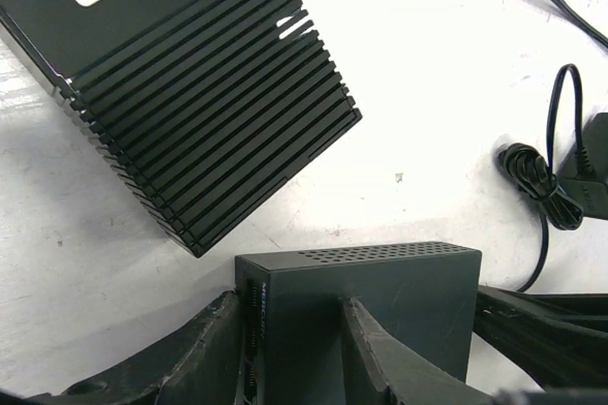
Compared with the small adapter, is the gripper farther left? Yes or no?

yes

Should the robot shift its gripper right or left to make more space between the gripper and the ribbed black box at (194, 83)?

right

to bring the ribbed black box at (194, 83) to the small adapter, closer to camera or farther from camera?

farther

